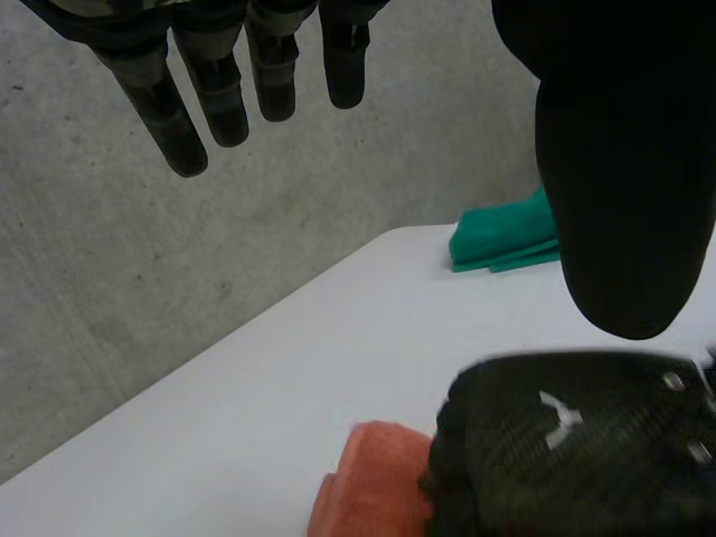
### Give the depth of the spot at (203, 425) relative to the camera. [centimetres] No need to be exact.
Approximately 50 centimetres.

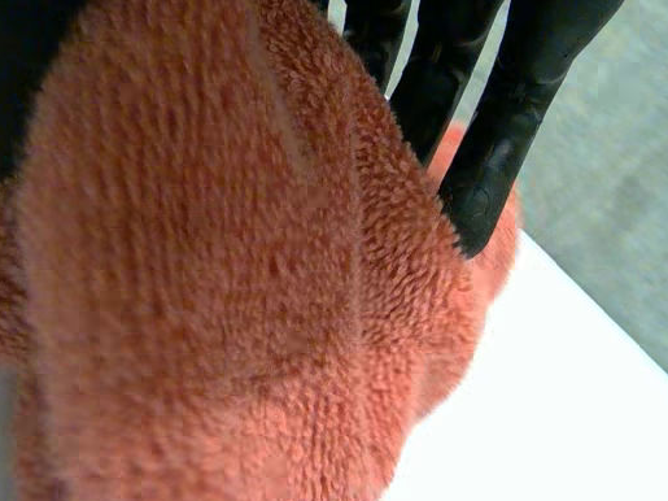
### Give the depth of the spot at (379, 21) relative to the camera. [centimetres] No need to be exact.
Approximately 13 centimetres.

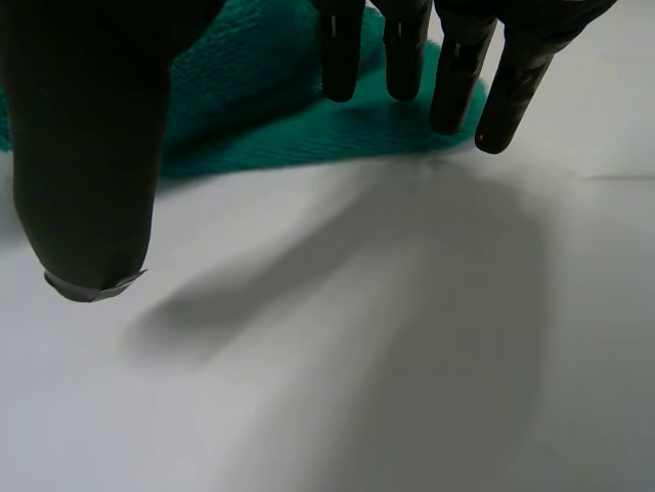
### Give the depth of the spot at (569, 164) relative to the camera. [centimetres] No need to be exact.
Approximately 18 centimetres.

